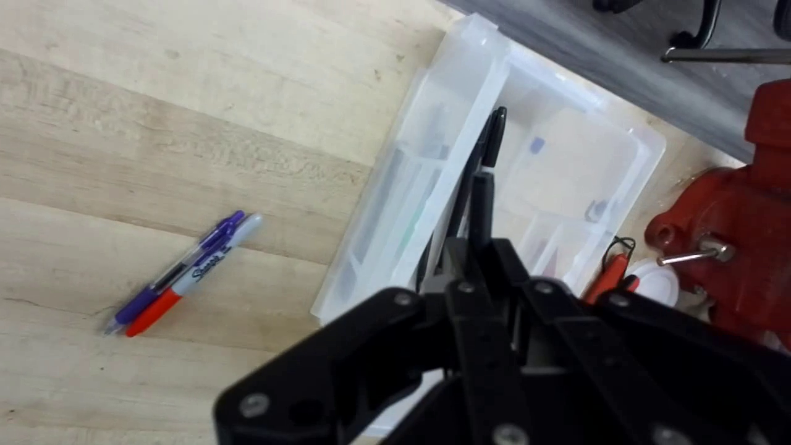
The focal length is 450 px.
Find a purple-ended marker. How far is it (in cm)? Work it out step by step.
Pixel: (215, 238)
Edges: (104, 332), (244, 214)
Size in the image = √((244 - 104)² + (332 - 214)²) = 183 px
Real size ≈ 13.9 cm
Depth = focal length × real size / size in the image = 450 × 13.9 / 183 = 34.2 cm
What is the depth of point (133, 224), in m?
0.329
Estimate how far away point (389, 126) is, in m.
0.366
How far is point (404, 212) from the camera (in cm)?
30.3
